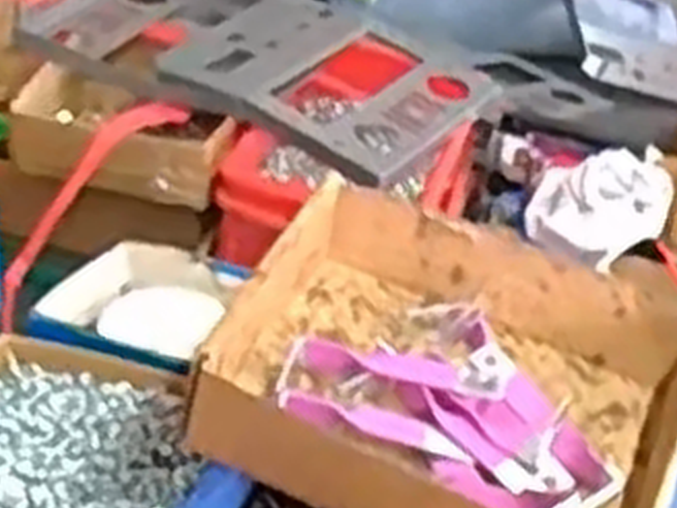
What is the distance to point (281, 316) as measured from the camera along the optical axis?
727 millimetres

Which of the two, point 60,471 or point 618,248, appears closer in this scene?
point 60,471

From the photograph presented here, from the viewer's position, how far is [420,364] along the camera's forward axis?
71.0 centimetres

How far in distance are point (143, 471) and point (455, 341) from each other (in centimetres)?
17.0

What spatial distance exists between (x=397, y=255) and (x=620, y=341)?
128mm

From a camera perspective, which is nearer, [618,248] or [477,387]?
[477,387]

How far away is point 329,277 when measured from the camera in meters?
0.76

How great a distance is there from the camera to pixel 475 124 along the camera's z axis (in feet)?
3.24

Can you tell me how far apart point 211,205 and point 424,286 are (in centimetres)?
20.9

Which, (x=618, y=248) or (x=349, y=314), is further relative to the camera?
(x=618, y=248)

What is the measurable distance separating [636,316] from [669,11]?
0.77m

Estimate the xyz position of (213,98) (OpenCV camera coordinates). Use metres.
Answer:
(-0.081, -0.102, 0.931)

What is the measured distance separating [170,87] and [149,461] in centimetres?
30.3

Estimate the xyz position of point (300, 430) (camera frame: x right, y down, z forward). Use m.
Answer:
(-0.017, 0.077, 0.625)

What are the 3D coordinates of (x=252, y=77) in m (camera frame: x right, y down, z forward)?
(-0.056, -0.117, 0.947)

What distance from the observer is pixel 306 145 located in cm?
93.8

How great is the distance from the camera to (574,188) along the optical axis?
93.1 centimetres

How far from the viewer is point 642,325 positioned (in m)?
0.74

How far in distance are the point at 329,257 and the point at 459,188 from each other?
259mm

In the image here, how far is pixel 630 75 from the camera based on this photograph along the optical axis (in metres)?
1.33

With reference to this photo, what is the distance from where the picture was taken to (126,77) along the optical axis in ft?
3.37
